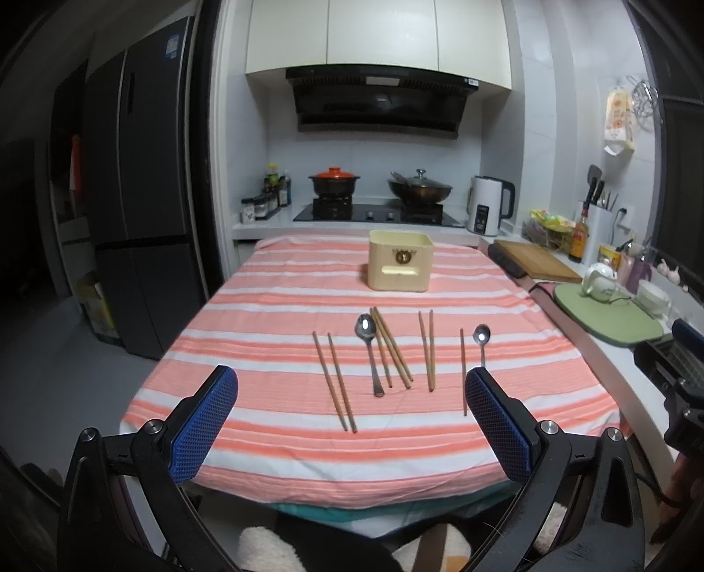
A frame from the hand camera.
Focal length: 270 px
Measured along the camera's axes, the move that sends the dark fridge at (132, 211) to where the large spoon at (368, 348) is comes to 42.5 inches right, 19.2 inches down and 18.3 inches back.
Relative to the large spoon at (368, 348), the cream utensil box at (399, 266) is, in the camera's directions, 3.5 inches right, 6.5 inches up and 6.8 inches forward.
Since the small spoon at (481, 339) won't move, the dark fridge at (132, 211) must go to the right in the image to meet it.
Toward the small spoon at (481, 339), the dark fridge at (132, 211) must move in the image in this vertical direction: down.
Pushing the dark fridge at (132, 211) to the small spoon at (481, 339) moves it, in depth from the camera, closer
